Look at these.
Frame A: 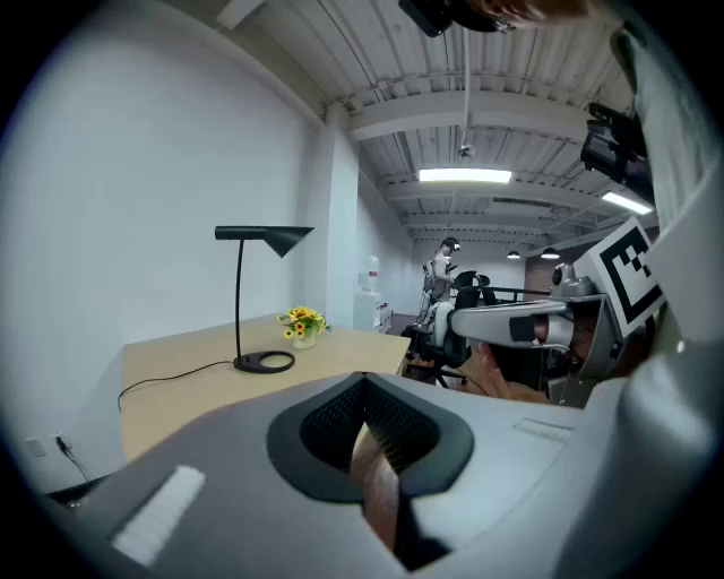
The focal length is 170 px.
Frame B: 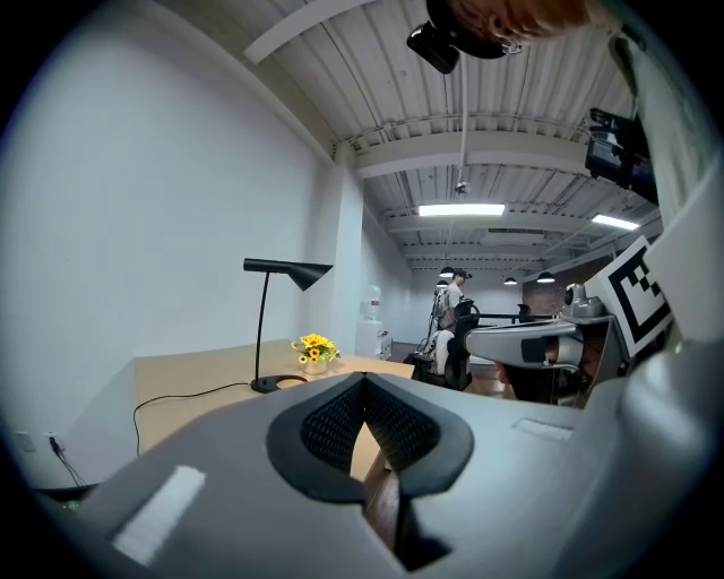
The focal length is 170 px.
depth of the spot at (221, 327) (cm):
80
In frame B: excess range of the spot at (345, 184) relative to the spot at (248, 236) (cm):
68
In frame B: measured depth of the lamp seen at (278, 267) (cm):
54
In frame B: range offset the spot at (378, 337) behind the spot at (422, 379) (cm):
68
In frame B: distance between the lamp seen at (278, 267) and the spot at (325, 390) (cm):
54
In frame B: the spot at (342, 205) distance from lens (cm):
159
